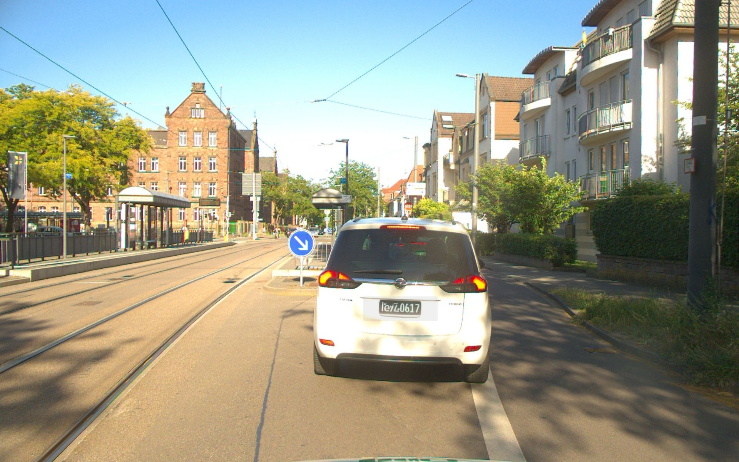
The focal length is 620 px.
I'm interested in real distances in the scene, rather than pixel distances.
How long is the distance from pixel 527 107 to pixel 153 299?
1132 inches

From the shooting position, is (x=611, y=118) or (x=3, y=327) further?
(x=611, y=118)

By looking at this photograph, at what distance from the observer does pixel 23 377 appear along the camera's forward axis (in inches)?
252

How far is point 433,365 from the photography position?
7.00m

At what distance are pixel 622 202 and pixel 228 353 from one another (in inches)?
532

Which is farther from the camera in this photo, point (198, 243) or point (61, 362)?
point (198, 243)

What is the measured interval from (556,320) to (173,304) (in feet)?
24.4

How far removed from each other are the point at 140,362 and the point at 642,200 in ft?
45.3

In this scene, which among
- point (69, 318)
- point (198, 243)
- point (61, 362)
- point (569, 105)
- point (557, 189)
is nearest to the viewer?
point (61, 362)

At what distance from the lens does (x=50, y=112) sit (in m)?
51.6

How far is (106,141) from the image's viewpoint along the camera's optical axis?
5390cm

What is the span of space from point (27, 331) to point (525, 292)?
11.2 meters

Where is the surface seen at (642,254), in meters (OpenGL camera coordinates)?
(7.26, -0.70, -16.92)

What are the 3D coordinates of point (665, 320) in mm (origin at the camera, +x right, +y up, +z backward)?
(3907, -1194, -8372)

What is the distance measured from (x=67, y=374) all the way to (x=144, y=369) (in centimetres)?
76

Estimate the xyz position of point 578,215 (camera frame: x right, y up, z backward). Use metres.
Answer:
(10.25, 0.55, -31.36)

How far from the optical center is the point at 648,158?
2494cm

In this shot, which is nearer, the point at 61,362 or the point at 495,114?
the point at 61,362

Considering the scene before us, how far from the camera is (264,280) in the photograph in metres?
18.2

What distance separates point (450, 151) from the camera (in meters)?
63.9

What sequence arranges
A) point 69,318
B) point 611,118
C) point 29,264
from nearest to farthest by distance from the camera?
1. point 69,318
2. point 29,264
3. point 611,118

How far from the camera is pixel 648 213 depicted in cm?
1610

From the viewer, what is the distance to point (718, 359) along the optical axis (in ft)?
21.0
